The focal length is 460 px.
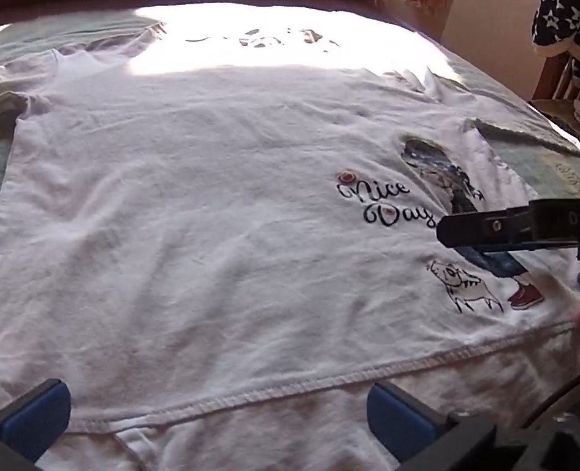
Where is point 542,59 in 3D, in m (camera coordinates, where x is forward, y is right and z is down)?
(1.257, 0.843, -0.582)

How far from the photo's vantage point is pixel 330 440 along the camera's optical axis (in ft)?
0.619

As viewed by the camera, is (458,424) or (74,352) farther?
(74,352)

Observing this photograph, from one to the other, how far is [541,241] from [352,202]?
142 millimetres

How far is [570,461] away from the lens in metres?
0.075

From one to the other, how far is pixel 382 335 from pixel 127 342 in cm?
13.1

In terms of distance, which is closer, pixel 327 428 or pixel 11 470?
pixel 11 470

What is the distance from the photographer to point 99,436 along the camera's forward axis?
0.525 ft

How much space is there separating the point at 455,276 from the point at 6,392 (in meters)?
0.267

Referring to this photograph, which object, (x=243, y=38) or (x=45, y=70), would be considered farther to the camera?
(x=243, y=38)

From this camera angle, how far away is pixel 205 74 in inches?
16.77

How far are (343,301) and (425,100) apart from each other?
0.358 m

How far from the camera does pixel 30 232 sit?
227 millimetres

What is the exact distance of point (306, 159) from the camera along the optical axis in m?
0.345

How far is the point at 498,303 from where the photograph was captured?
11.21 inches

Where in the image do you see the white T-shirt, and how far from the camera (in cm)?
[200,231], 26.5 cm

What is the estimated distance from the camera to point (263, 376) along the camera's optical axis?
0.662ft

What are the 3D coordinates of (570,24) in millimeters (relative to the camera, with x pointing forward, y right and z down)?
(1019, 817, -607)
